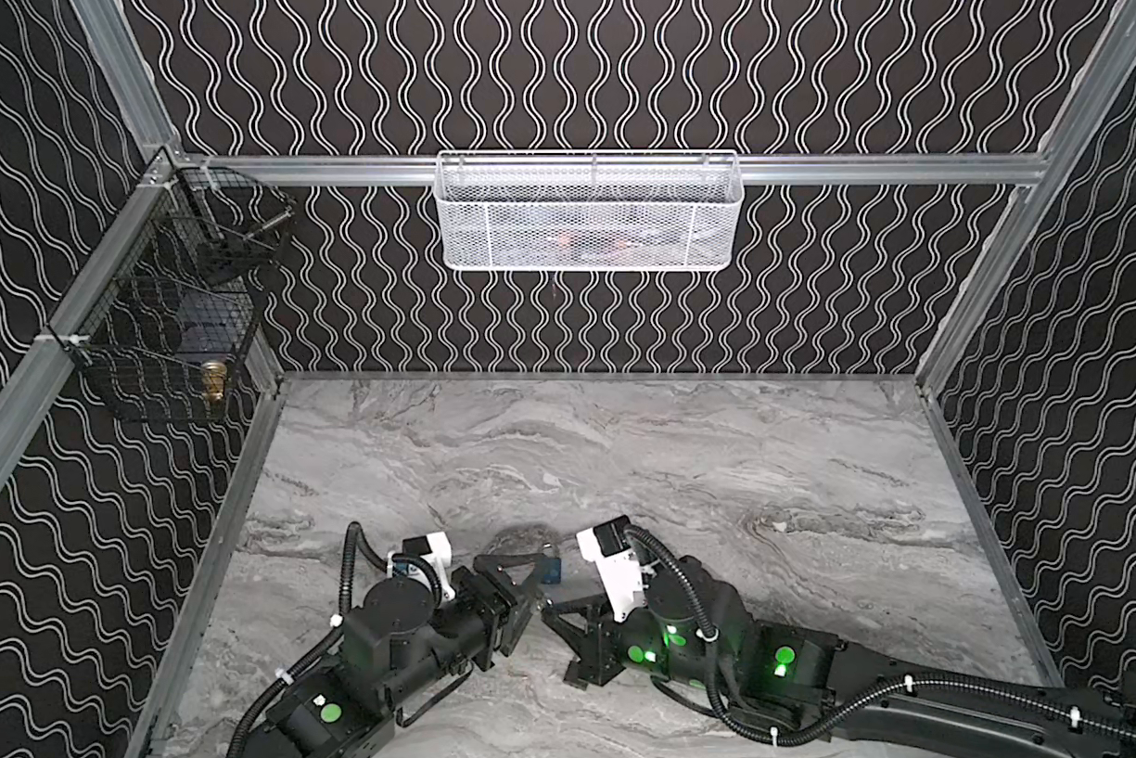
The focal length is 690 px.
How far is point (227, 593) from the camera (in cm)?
96.6
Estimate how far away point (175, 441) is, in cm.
96.6
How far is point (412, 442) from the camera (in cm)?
113.3
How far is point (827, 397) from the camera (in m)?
1.201
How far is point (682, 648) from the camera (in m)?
0.546
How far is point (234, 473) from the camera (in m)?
1.148
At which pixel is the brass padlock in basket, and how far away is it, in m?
(211, 371), 0.818 m
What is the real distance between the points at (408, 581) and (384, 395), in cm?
67.6
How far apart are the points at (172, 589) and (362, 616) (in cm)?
59.0
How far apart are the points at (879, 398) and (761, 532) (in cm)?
37.1
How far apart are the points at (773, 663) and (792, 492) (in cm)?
56.3
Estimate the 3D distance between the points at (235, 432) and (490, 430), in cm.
42.9
